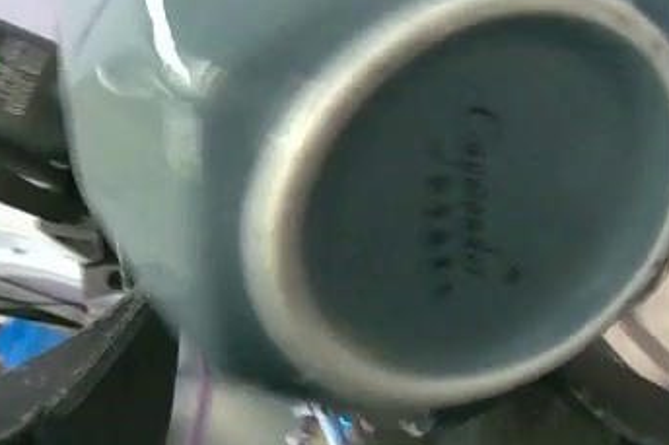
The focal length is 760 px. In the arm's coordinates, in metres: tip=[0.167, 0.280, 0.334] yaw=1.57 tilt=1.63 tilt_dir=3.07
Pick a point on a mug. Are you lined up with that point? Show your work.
Mug: pixel (391, 103)
Spot straight below the gripper: right of the picture
Gap right in the picture ≈ 0.064 m (measured in the arm's xy plane; from this camera angle, the point appears left of the landing spot)
Gap up in the picture ≈ -0.042 m
Picture right, in the arm's axes = (cos(yaw), sin(yaw)) = (cos(1.57), sin(1.57)) = (0.001, 1.000)
Picture up, in the arm's axes = (-sin(yaw), cos(yaw)) = (-1.000, 0.001)
Move = gap right × picture right + gap up × picture up = 0.064 × (0.001, 1.000) + (-0.042) × (-1.000, 0.001) = (0.042, 0.064) m
Goal = tip + move = (0.167, 0.280) + (0.042, 0.064) = (0.209, 0.344) m
Length of the move = √(0.042² + 0.064²) = 0.077 m
Lined up (within 0.02 m)? 0.077 ≥ 0.02, so no
